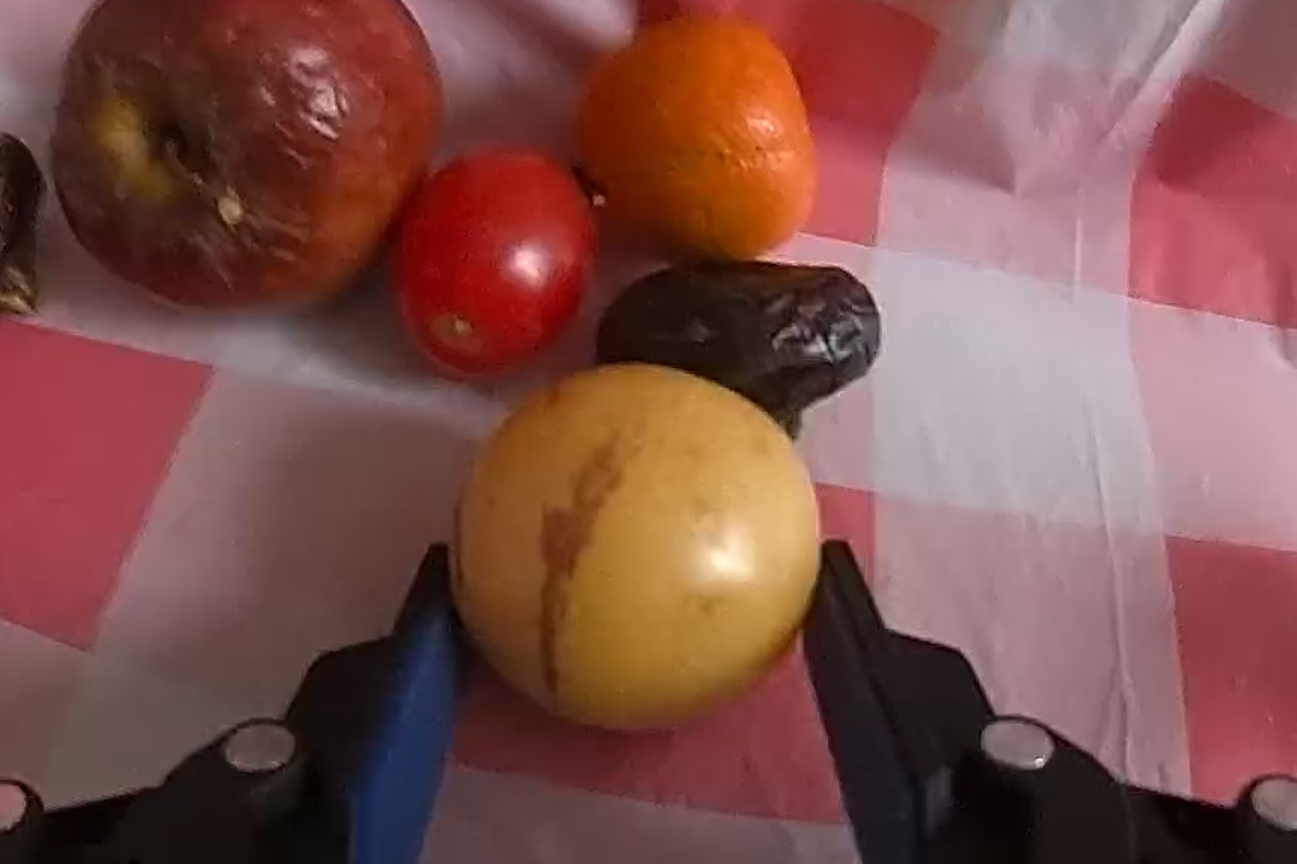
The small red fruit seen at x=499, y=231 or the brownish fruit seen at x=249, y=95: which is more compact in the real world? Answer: small red fruit
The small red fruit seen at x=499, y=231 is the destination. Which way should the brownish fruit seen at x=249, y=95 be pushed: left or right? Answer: right
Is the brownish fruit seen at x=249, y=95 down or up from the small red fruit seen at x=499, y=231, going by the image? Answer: up
